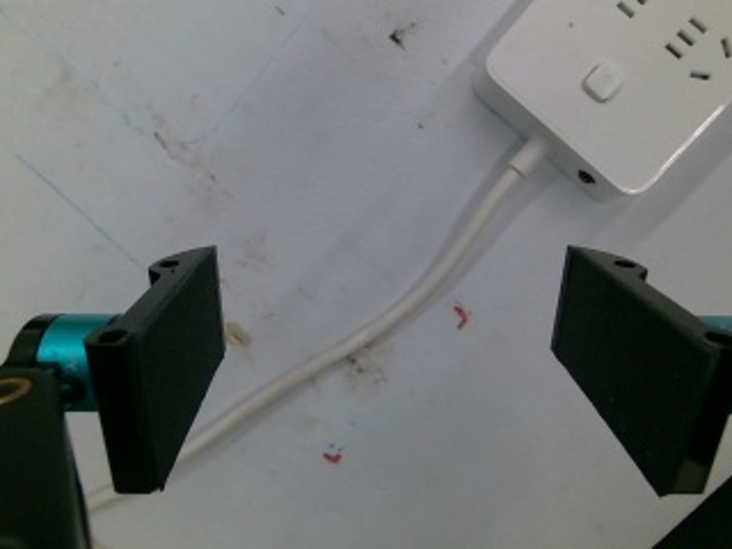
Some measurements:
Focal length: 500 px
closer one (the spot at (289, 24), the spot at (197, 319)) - the spot at (197, 319)
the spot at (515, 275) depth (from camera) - 24 cm
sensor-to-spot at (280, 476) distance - 25 cm
